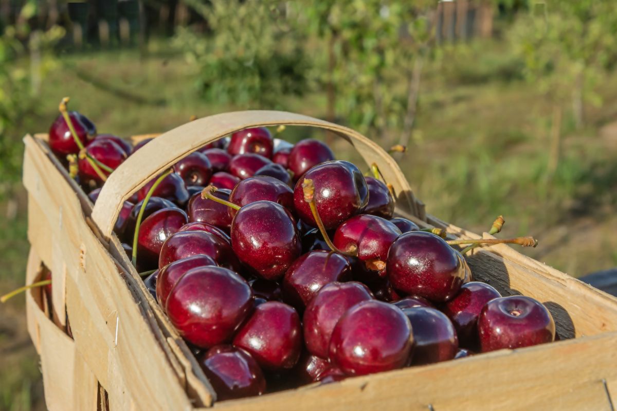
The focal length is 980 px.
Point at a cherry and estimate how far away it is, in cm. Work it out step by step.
Position in the image: (209, 305)
Edges: (173, 325), (247, 283)
Size in pixels = sqrt((247 - 173)^2 + (325 - 283)^2) = 85 px
Actual size ≈ 2.7 cm
Depth = focal length * actual size / size in pixels = 980 * 2.7 / 85 = 31.1 cm
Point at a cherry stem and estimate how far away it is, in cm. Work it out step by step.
Position in the image: (143, 210)
Edges: (130, 261), (170, 168)
Size in pixels = sqrt((170 - 130)^2 + (261 - 168)^2) = 101 px
Actual size ≈ 3.8 cm
Depth = focal length * actual size / size in pixels = 980 * 3.8 / 101 = 36.9 cm
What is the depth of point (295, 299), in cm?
33.7
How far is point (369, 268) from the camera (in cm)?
35.4
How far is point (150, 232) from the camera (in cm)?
38.1
